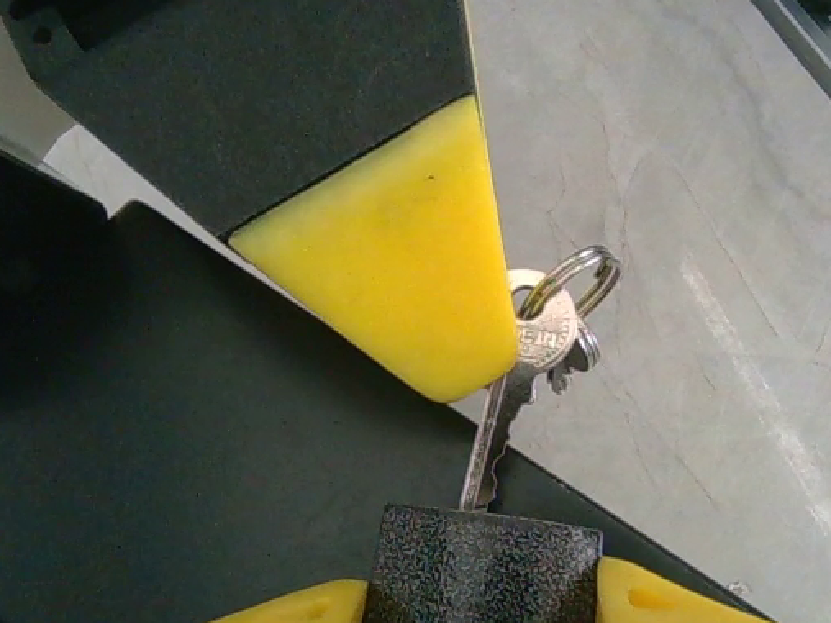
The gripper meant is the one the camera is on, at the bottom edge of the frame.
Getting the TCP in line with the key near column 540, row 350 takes one centimetre to the right and three centimetres up.
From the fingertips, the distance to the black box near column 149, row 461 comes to six centimetres.
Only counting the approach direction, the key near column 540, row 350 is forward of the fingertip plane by three centimetres.
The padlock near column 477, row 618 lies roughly one centimetre from the fingertips.
